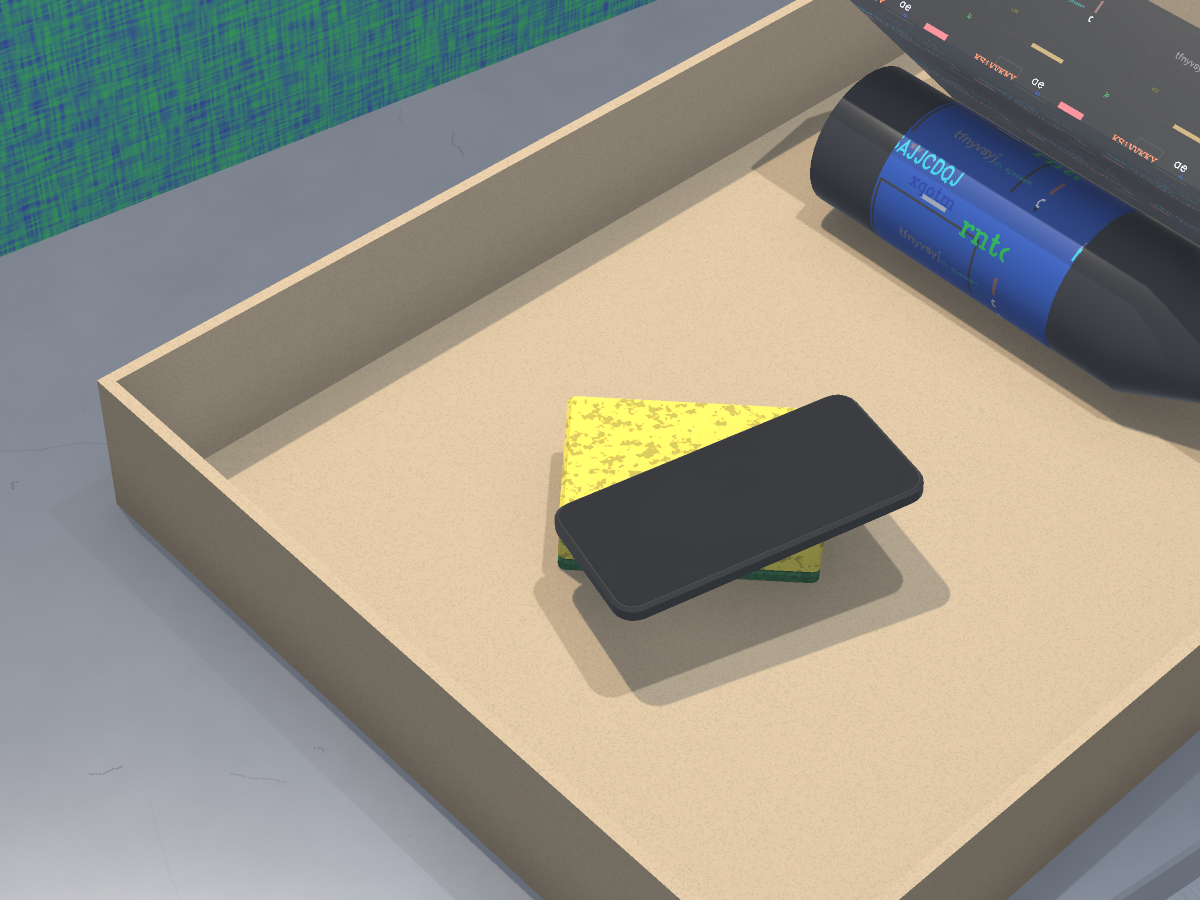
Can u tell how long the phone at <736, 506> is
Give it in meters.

0.146

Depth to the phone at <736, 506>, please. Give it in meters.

0.989

